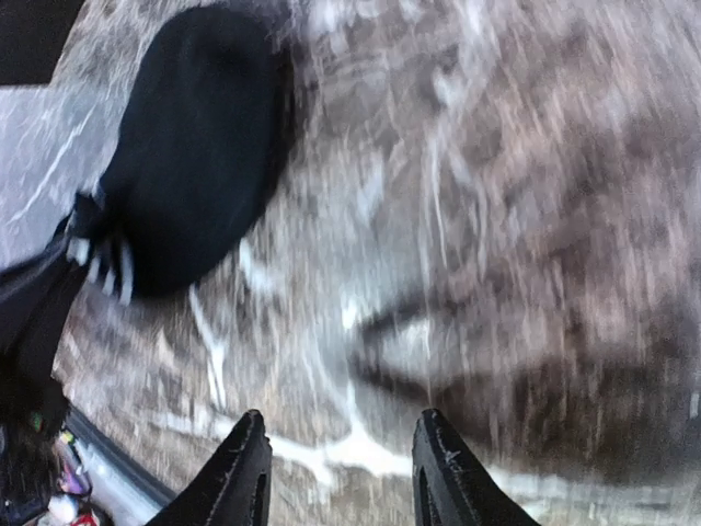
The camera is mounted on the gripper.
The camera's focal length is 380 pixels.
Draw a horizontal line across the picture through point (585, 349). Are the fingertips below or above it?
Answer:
Below
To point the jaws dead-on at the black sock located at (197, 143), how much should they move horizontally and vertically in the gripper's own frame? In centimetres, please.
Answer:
Left 4.5 centimetres and up 7.5 centimetres
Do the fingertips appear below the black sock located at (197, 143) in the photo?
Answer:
Yes
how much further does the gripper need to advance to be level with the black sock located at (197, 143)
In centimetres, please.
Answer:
5.0 centimetres
